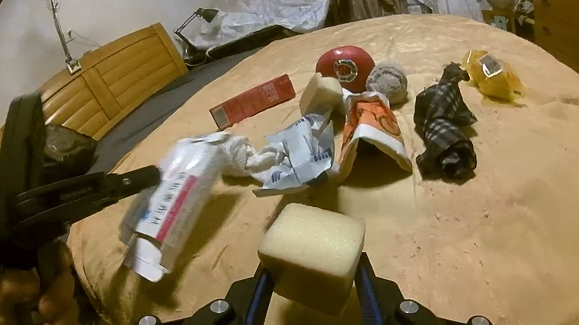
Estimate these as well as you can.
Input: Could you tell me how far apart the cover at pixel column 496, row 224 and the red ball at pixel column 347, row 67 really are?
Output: Between the cover and the red ball at pixel column 347, row 67, the distance is 244 mm.
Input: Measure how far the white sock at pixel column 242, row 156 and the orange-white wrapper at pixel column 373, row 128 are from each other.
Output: Between the white sock and the orange-white wrapper, the distance is 123 mm.
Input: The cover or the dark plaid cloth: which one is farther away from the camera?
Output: When the cover and the dark plaid cloth are compared by camera distance, the farther is the dark plaid cloth.
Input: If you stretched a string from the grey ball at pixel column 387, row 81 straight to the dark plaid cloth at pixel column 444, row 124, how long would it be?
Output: In the real scene, the grey ball at pixel column 387, row 81 and the dark plaid cloth are separated by 107 mm, point to point.
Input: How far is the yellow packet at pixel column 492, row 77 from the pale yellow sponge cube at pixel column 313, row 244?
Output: Measured point to point, the yellow packet and the pale yellow sponge cube are 290 mm apart.
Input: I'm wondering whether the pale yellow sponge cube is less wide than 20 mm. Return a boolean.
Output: false
